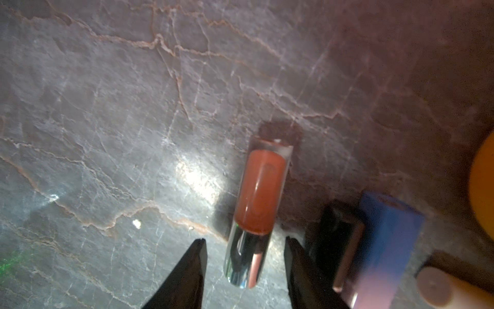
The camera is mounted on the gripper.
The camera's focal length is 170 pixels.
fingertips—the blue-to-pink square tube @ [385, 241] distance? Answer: 2.7in
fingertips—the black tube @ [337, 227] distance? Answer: 1.9in
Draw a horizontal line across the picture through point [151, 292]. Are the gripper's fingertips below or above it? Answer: above
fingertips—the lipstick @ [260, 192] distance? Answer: 1.3in
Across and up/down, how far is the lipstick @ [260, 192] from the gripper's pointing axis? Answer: right: 0.3in / up: 1.3in
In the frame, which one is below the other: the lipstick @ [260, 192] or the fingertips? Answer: the fingertips
